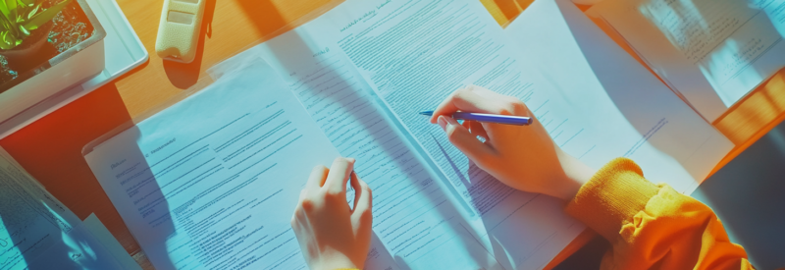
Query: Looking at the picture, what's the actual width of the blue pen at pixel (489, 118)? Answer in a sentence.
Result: The span of the blue pen at pixel (489, 118) from edge to edge is 0.9cm.
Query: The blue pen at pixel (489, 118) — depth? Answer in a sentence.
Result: From the lens, the blue pen at pixel (489, 118) is about 60.2cm away.
